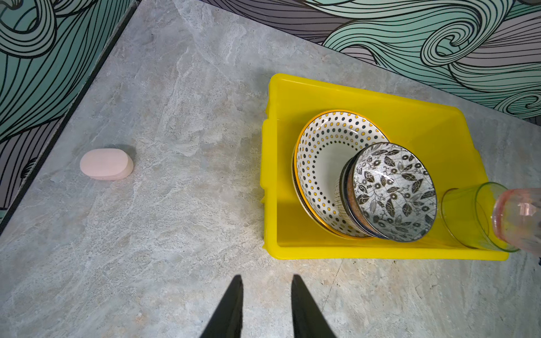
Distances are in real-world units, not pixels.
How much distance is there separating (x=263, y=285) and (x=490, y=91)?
766 millimetres

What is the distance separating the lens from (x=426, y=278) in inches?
13.57

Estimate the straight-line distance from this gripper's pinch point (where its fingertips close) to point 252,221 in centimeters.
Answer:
22.0

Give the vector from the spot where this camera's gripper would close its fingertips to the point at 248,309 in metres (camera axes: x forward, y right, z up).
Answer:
(0.180, -0.026, -0.133)

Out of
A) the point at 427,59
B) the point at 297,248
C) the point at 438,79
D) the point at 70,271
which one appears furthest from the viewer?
the point at 438,79

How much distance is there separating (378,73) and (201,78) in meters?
0.428

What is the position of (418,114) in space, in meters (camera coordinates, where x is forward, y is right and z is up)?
(0.349, 0.279, 0.102)

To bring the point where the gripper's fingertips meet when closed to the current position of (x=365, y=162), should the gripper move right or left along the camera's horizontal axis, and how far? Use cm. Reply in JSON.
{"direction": "right", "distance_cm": 14.2}

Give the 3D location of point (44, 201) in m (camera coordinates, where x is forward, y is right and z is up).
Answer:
(0.262, -0.308, -0.036)

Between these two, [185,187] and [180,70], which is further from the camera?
[180,70]

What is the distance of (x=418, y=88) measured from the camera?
0.494 meters

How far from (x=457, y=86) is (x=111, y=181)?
32.93 inches

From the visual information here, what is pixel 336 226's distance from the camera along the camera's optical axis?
0.284 m

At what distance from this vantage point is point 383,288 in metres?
0.324

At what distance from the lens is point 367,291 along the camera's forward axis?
31.7 centimetres

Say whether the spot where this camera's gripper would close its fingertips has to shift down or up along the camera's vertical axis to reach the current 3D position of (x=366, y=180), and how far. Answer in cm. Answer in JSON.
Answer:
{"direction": "up", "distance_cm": 4.2}

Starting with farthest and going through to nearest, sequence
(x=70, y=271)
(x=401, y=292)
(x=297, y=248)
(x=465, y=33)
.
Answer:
(x=465, y=33) → (x=401, y=292) → (x=70, y=271) → (x=297, y=248)

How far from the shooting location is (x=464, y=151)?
0.329 metres

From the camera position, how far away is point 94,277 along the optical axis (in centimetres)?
25.0

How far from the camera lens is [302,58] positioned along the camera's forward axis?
0.441 metres

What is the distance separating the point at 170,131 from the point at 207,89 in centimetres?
10.7

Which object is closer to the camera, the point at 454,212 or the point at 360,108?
the point at 454,212

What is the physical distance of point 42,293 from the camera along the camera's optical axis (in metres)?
0.235

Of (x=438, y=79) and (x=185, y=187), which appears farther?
(x=438, y=79)

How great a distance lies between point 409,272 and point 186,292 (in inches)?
14.85

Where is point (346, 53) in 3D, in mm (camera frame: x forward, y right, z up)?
(500, 211, 297)

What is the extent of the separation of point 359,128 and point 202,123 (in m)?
0.289
